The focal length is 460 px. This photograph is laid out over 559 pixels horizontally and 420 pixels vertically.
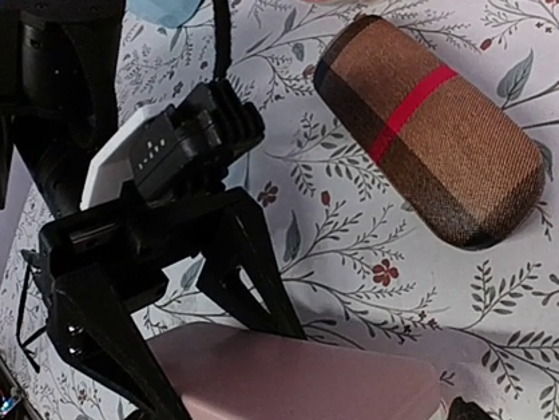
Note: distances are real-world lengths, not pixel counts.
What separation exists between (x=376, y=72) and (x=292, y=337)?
0.136 m

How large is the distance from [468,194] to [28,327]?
0.554 meters

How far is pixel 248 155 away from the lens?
32.8 cm

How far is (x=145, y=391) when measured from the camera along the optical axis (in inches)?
6.66

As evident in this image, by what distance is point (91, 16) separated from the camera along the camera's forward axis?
186mm

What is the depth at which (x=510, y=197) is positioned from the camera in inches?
6.44

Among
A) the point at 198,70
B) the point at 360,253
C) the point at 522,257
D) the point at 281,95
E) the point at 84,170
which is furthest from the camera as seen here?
the point at 198,70

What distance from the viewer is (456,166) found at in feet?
0.585

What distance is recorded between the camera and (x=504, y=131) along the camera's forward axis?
17.0cm

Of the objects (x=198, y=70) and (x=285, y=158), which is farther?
(x=198, y=70)

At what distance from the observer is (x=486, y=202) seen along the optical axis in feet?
0.554

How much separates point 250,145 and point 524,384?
14.9 centimetres

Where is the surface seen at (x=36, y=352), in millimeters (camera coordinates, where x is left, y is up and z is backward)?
(293, -172, -481)

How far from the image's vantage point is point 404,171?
0.199 metres

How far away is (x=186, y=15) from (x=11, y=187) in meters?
0.491

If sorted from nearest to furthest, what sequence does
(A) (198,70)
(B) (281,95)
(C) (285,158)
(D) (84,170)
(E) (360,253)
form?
(D) (84,170) → (E) (360,253) → (C) (285,158) → (B) (281,95) → (A) (198,70)

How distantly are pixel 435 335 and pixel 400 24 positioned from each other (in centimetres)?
19.3

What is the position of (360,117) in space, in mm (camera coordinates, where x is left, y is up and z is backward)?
(-40, 47, -223)

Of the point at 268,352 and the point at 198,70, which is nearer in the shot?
the point at 268,352

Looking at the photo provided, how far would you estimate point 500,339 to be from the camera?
0.581 ft

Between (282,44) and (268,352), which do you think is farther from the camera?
(282,44)

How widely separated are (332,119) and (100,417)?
313 mm

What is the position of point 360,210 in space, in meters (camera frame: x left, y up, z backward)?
(-0.044, 0.000, -0.249)
